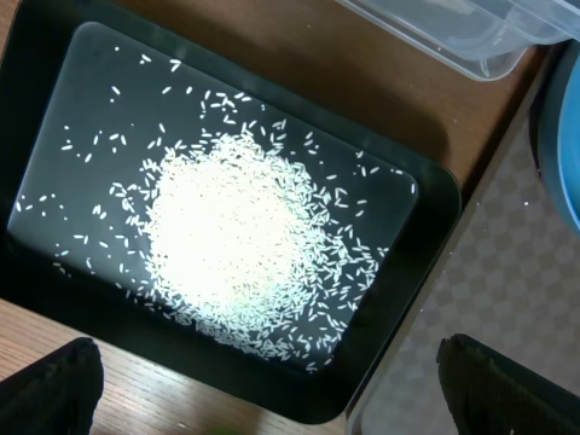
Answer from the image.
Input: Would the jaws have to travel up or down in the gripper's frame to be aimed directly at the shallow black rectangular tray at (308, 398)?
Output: Shift down.
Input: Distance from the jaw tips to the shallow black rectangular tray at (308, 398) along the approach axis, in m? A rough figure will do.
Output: Estimated 0.12 m.
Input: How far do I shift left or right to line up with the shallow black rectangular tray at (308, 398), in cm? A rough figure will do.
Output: Close to 3 cm to the right.
